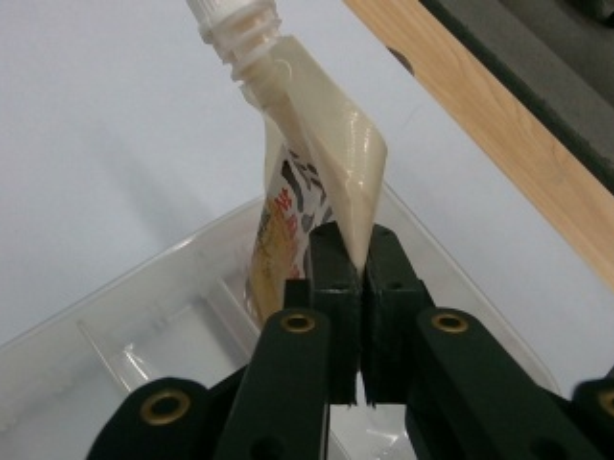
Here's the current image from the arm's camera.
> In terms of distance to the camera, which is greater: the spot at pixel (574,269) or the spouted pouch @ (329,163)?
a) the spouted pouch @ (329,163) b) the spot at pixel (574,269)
b)
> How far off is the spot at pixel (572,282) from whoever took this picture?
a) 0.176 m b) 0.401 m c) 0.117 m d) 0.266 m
d)
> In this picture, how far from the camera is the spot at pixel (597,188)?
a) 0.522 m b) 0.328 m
b)
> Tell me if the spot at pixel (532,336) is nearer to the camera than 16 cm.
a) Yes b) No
b)
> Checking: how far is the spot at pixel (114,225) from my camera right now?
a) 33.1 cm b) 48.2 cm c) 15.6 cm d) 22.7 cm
d)
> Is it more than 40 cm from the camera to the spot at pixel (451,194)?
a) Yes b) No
b)
